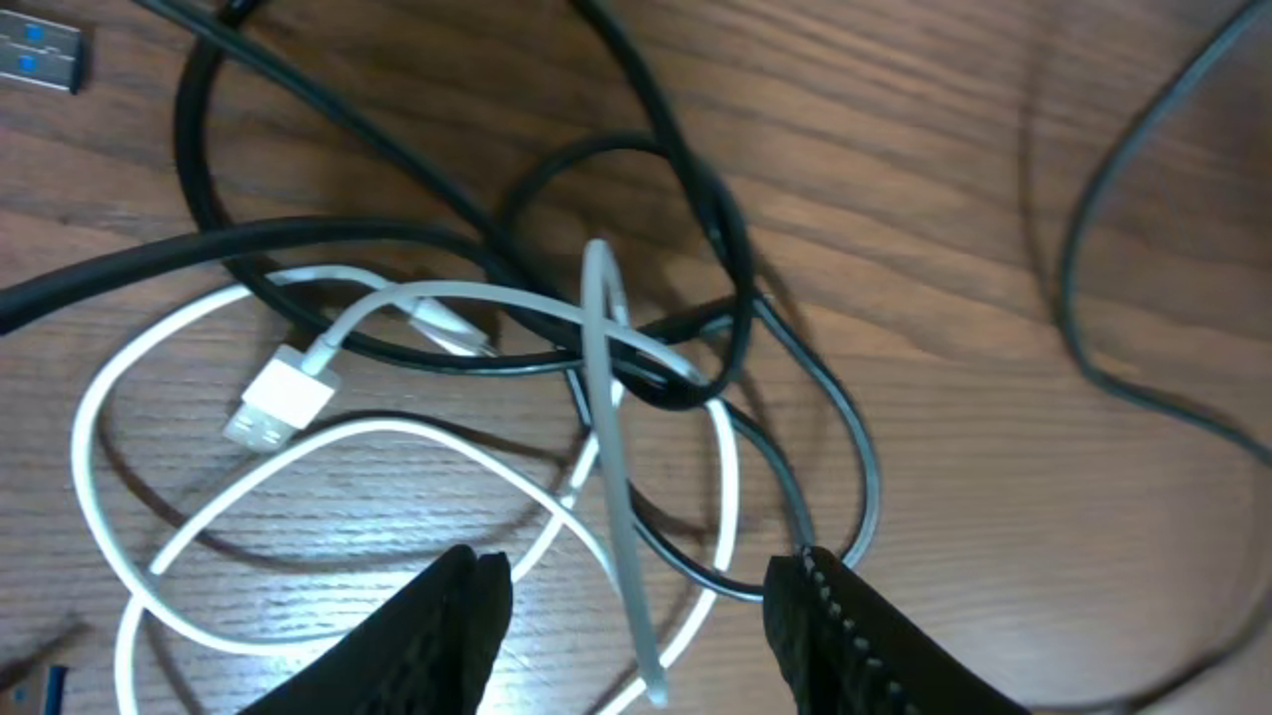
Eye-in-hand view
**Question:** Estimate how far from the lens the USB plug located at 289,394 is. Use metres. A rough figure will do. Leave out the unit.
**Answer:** 0.13

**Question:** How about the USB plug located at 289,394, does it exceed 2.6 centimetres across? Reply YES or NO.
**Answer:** NO.

